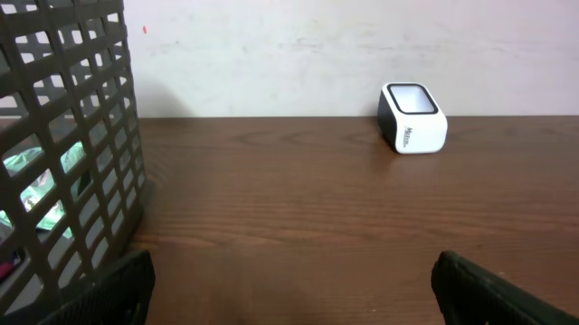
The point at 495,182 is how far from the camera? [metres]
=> 0.429 m or so.
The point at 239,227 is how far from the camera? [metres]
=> 0.342 m or so.
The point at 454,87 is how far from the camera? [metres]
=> 0.612 m or so.
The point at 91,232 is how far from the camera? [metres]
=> 0.246 m or so.
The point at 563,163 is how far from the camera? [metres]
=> 0.480 m or so.
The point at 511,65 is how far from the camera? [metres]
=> 0.595 m or so.
